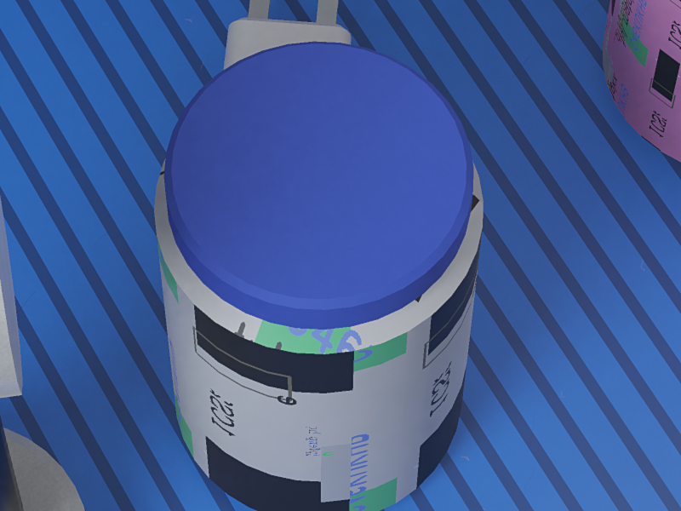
Tell me the distance between the camera and the jar near (318, 276).
1) 28 centimeters 2) 66 centimeters 3) 43 centimeters
-> 2
Where along the depth axis is the point at (425, 284), counting from the camera?
1) 28 centimeters 2) 18 centimeters 3) 43 centimeters 4) 67 centimeters
-> 4
Tell me the distance between the camera and the point at (31, 370).
1) 38 centimeters 2) 18 centimeters 3) 80 centimeters 4) 8 centimeters
-> 3
In the actual world, the jar near (318, 276) is how far from the point at (487, 366)?
1) 34 centimeters 2) 23 centimeters 3) 15 centimeters
-> 3
Need depth of the point at (573, 137) from the camera.
1) 42 centimeters 2) 84 centimeters
-> 2
